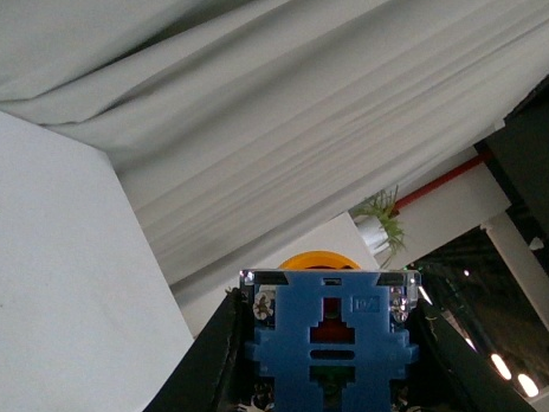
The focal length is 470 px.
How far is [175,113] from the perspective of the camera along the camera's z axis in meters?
0.859

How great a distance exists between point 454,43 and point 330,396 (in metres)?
1.217

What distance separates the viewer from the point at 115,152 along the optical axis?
951 millimetres

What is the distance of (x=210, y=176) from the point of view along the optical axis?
1148 millimetres

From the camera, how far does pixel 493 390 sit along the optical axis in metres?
0.072

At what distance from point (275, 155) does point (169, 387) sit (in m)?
1.169

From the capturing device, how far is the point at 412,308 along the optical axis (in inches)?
3.41

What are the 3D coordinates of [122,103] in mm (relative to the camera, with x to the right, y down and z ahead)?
(-250, -169, 774)

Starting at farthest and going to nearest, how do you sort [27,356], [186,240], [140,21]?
[186,240] > [140,21] > [27,356]

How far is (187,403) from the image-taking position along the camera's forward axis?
6.8 cm

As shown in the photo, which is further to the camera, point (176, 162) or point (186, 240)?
point (186, 240)

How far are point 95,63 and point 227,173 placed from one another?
57.1 cm

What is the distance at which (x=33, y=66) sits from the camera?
1.960 ft

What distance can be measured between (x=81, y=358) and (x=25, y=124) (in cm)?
38.3

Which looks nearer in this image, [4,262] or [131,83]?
[4,262]

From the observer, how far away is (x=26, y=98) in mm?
664

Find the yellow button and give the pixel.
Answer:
(318,261)

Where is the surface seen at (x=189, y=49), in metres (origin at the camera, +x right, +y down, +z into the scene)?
(-0.122, -0.226, 0.676)
